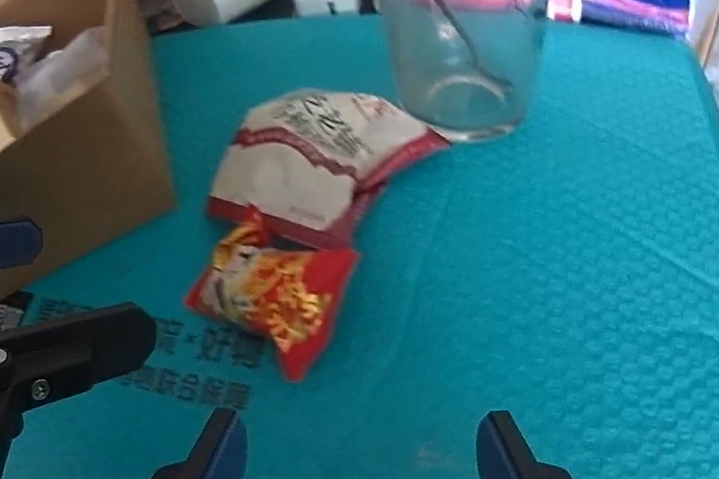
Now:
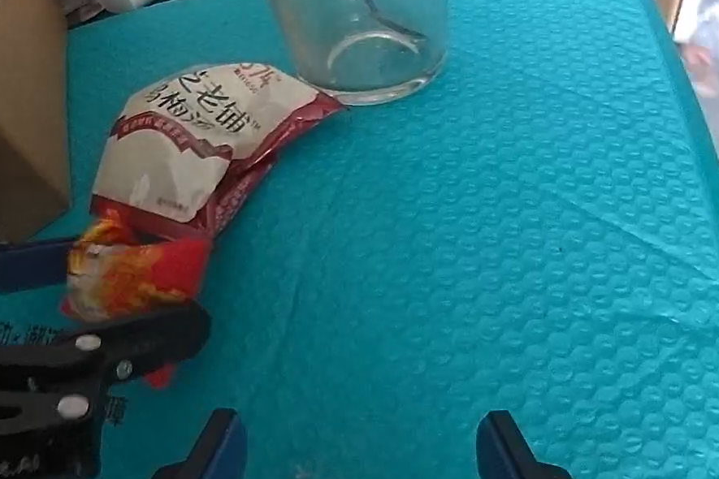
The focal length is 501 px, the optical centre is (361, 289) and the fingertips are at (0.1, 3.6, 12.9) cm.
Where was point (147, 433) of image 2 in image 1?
[273, 415]
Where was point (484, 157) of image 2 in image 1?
[565, 197]
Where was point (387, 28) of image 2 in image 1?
[478, 74]
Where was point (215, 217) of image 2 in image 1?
[345, 229]
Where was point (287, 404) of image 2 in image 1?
[410, 393]
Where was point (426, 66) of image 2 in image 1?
[514, 113]
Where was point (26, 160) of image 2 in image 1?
[145, 159]
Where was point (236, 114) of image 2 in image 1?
[351, 138]
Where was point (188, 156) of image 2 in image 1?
[322, 172]
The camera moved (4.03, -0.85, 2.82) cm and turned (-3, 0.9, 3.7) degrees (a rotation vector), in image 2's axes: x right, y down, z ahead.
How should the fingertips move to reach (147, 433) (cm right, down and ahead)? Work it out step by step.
Same point in image 1: (273, 415)
Lens distortion: too large to triangulate
Depth by eye ≈ 15.6 cm
Right of the camera ≈ -7.4 cm
Down from the camera ≈ 5.0 cm
From the fingertips = (right, down, depth) − fingertips = (-7.4, 5.0, 15.6) − (0.1, 3.6, 12.9) = (-7.5, 1.4, 2.7) cm
Is that point where the fingertips would close? no
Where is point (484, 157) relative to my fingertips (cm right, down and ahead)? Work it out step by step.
Same point in image 1: (565, 197)
Lens distortion: too large to triangulate
Depth by eye ≈ 18.5 cm
Right of the camera ≈ 4.7 cm
Down from the camera ≈ -5.1 cm
From the fingertips = (right, down, depth) − fingertips = (4.7, -5.1, 18.5) − (0.1, 3.6, 12.9) = (4.6, -8.7, 5.6) cm
Is that point where the fingertips would close? no
